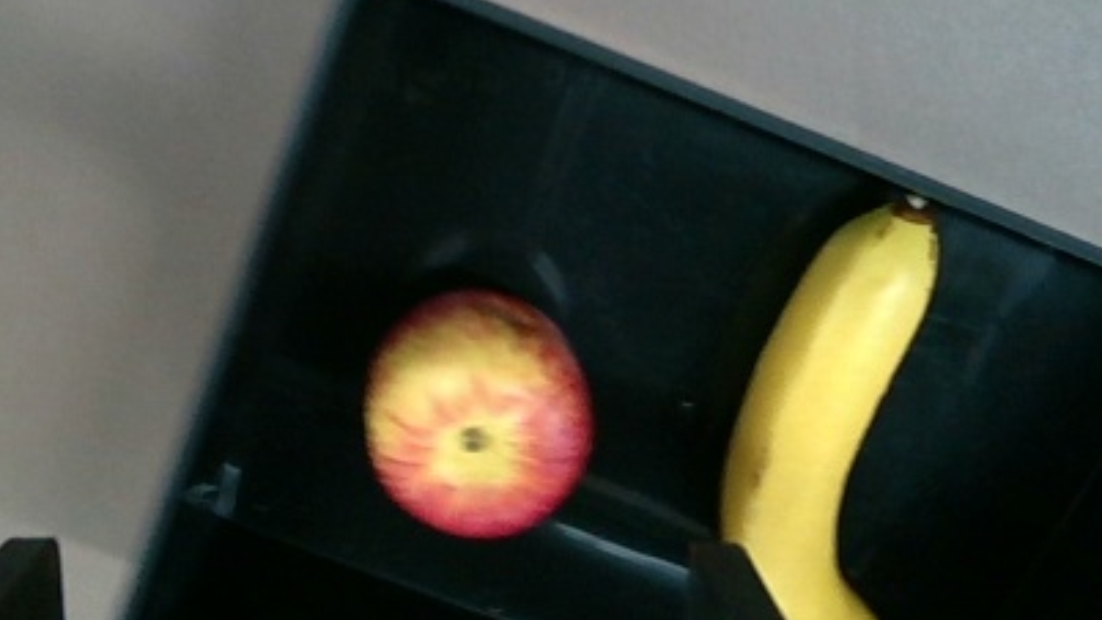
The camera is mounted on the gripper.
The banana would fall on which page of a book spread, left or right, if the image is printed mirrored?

left

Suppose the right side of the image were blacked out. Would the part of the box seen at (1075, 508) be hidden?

yes

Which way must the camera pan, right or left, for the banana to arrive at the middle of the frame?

right

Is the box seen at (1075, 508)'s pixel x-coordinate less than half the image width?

no

